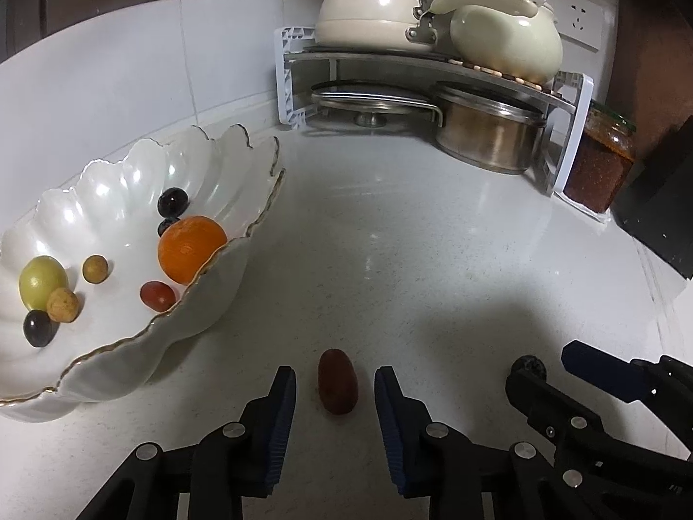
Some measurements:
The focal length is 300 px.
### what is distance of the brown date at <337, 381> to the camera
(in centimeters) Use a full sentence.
From the lens, the brown date at <337, 381> is about 12.9 cm away.

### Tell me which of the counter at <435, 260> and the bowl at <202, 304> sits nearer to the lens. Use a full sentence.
Checking the counter at <435, 260> against the bowl at <202, 304>, the one with less depth is the bowl.

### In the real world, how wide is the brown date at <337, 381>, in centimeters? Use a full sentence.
Measured across, the brown date at <337, 381> comes to 1.9 cm.

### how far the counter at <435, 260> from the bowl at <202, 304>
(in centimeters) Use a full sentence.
Going straight from the counter at <435, 260> to the bowl at <202, 304> covers 15.7 cm.

